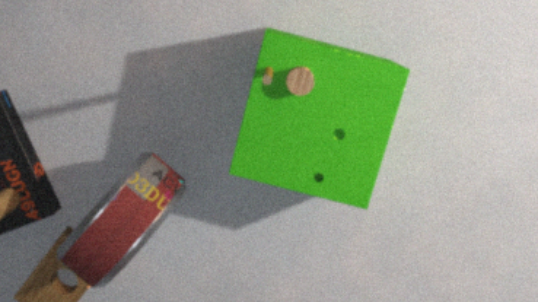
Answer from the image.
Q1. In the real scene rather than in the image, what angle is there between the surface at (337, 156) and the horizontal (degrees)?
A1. 0

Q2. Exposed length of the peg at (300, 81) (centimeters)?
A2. 0.9

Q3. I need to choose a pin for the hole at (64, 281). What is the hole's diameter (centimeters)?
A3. 1.9

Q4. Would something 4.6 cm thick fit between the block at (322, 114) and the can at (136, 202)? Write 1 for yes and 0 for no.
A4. 0

